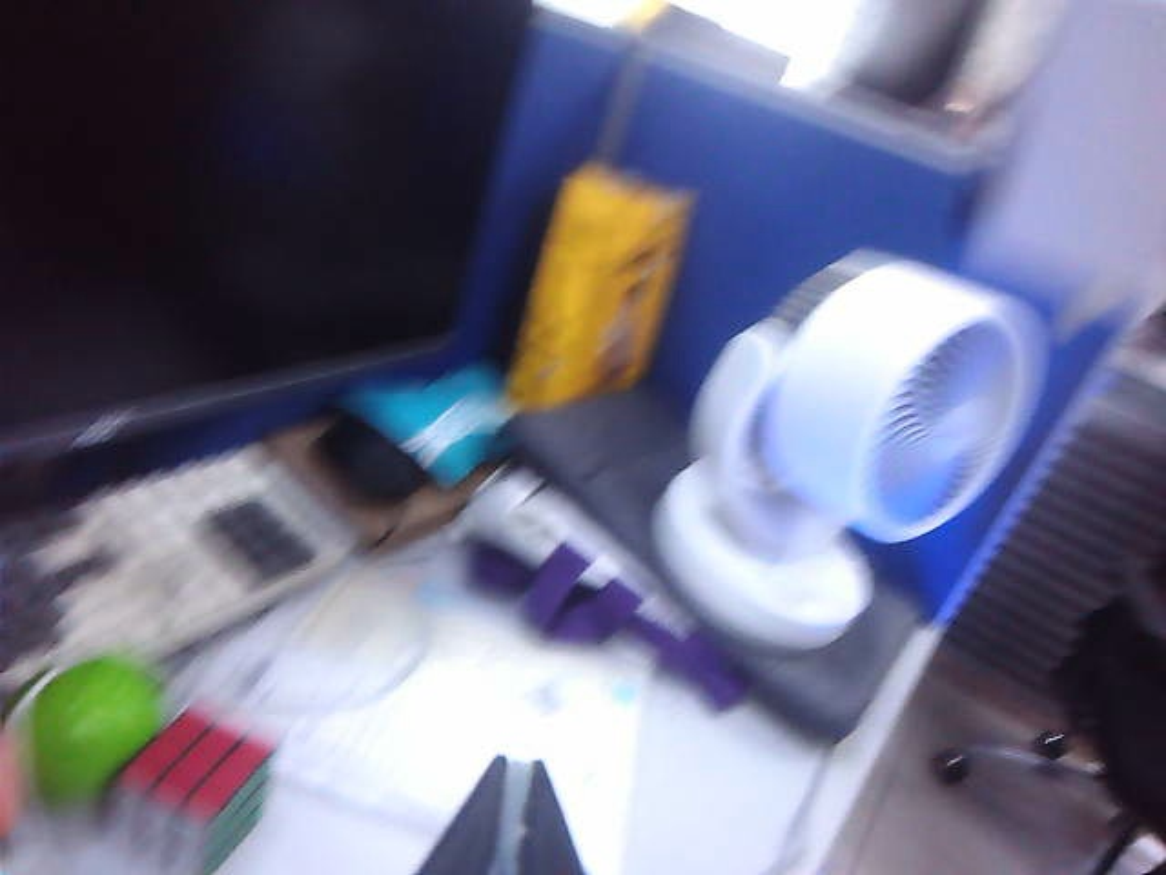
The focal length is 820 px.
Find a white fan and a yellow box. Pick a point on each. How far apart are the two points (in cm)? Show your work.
White fan: at (868, 409), depth ~ 59.4 cm
Yellow box: at (613, 245), depth ~ 86.3 cm
Gap across the image ~ 25.4 cm
Depth gap = 86.3 - 59.4 = 26.9 cm
Total distance = sqrt(gap across the image**2 + depth gap**2) = sqrt(25.4**2 + 26.9**2) = 37.0 cm
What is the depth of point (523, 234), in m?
0.976
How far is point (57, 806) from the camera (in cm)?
44.9
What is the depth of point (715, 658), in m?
0.713
